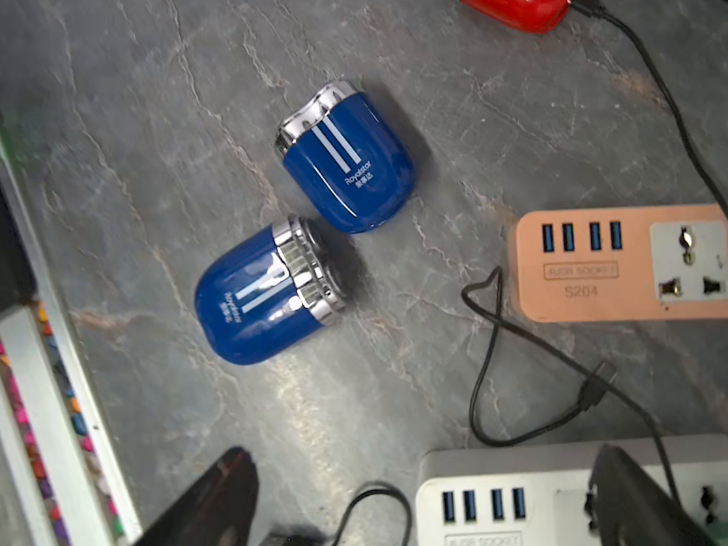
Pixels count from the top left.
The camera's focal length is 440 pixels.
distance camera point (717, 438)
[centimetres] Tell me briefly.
Relative to the camera, point (717, 438) sits at a depth of 20.4 cm.
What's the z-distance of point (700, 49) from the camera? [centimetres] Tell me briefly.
From where the picture was taken, point (700, 49) is about 21.2 cm away.
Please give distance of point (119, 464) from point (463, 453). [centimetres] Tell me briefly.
The straight-line distance between point (119, 464) and point (463, 453) is 19.0 cm.
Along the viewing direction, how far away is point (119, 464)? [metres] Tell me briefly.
Looking through the camera, point (119, 464) is about 0.272 m away.
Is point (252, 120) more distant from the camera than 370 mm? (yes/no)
No.
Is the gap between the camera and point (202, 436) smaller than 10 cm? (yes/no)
No.
